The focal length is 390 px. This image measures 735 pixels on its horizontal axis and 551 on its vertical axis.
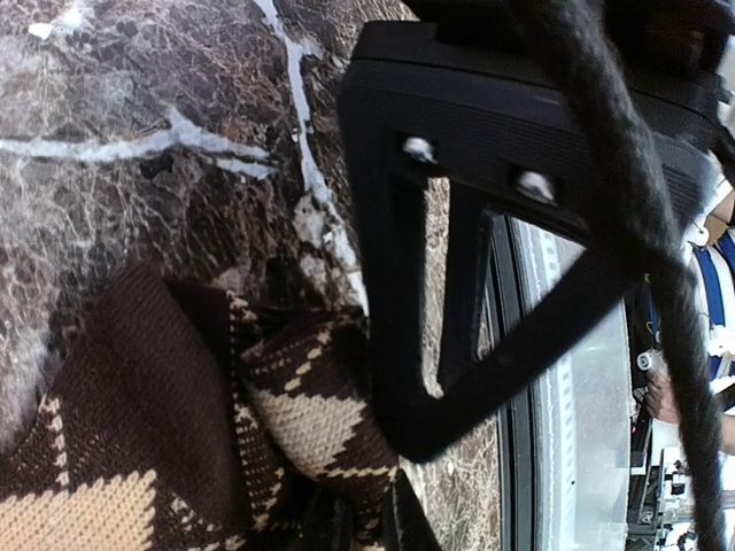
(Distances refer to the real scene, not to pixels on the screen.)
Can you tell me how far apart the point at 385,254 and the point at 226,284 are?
3.7 centimetres

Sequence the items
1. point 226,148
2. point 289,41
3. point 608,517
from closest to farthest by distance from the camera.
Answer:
1. point 226,148
2. point 289,41
3. point 608,517

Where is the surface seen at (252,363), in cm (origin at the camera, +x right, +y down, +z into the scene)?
(-2.2, 1.8, 8.0)

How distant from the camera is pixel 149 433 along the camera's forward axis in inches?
2.49

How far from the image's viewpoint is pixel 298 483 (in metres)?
0.08

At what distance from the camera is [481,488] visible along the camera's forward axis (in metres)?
0.15

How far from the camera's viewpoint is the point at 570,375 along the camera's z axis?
0.816ft

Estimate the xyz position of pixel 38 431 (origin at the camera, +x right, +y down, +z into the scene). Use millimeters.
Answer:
(-56, 27, 50)

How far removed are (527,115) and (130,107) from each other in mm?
81

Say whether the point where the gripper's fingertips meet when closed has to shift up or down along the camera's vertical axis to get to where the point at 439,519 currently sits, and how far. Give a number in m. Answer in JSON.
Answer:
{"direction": "down", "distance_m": 0.036}

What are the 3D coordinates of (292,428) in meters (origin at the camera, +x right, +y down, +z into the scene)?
(-0.014, 0.032, 0.078)

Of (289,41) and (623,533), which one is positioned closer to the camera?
(289,41)

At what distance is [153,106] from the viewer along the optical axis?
7.8cm

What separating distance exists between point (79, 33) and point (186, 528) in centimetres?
11.1

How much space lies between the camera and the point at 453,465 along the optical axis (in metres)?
0.14

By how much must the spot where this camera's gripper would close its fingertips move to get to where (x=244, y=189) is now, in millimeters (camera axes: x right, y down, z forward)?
(-31, -76, 1)

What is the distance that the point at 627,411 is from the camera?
47.5 centimetres

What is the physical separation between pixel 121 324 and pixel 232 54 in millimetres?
79

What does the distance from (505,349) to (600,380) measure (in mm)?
349

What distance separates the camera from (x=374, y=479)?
3.12 inches

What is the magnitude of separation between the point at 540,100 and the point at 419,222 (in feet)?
0.11

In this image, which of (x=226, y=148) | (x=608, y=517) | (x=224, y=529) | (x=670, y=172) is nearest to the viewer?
(x=670, y=172)

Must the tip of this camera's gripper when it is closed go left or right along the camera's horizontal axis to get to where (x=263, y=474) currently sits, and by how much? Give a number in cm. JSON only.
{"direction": "left", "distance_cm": 2.3}

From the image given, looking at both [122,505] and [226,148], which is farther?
[226,148]

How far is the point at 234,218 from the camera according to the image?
0.09 m

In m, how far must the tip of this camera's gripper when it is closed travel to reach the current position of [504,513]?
0.12
